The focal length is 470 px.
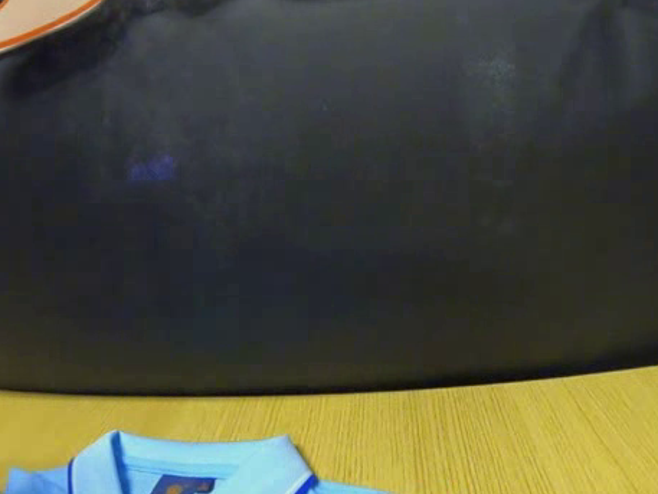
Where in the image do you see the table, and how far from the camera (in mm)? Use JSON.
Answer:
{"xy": [631, 451], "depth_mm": 205}

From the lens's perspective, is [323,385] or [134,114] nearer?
[134,114]

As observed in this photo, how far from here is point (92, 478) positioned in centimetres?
24.3

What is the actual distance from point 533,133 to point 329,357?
0.222 metres

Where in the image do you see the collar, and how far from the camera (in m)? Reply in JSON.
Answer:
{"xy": [199, 474], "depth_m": 0.250}

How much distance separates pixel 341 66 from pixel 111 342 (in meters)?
0.268

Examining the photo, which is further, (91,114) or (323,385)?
(323,385)

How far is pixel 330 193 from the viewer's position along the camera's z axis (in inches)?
11.12

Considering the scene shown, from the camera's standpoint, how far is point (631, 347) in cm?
31.0

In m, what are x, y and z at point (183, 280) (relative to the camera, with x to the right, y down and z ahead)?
(-0.099, 0.022, 0.300)

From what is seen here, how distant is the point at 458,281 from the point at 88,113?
0.926 feet

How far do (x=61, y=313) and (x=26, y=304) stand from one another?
0.118 ft

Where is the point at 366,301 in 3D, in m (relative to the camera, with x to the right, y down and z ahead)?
(0.025, 0.041, 0.302)

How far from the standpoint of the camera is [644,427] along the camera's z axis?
0.729 ft

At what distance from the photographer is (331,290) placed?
0.300m

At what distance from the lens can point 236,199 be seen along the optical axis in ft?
0.933

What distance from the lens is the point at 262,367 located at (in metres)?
0.319

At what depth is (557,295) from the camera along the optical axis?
11.74 inches

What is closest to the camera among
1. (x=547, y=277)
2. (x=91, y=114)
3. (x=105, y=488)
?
(x=105, y=488)
